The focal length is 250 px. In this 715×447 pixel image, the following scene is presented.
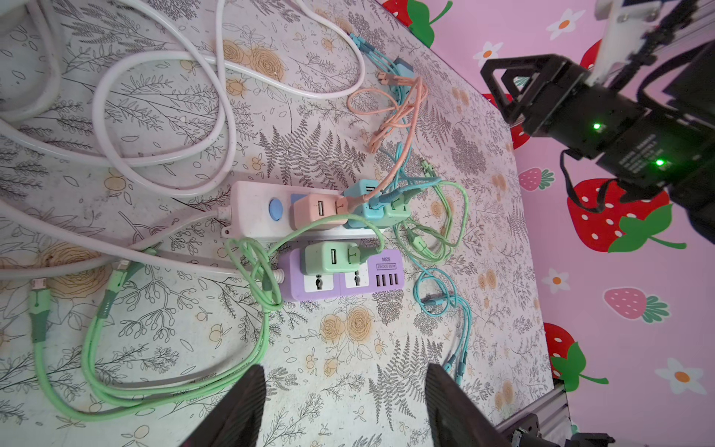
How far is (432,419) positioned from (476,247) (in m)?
0.489

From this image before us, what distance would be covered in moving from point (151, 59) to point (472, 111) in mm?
646

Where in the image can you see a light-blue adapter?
(368, 201)

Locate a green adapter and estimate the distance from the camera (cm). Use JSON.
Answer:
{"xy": [399, 209], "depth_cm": 27.7}

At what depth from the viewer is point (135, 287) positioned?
0.646 ft

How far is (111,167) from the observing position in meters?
0.199

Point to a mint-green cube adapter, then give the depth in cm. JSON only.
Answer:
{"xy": [329, 257], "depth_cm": 21.6}

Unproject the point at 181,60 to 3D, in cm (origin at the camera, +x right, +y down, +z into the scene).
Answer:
(-16.3, -16.1, 24.6)

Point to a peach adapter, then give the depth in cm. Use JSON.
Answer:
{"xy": [317, 211], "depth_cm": 21.8}

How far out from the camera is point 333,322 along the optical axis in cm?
29.2

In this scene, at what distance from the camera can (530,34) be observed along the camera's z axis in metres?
0.567

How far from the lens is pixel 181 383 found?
0.665 feet

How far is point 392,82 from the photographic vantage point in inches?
15.93

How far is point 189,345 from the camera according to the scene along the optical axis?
0.689ft

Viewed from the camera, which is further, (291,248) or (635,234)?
(635,234)

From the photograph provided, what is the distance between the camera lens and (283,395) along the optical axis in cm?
24.6

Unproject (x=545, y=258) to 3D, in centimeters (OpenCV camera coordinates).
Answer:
(56.4, 6.2, 70.7)

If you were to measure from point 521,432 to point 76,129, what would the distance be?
71.6 cm

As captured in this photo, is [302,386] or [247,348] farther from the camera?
[302,386]

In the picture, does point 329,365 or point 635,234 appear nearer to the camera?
point 329,365

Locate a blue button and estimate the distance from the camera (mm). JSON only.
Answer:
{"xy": [276, 209], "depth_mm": 243}

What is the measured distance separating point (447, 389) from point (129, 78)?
0.314 metres
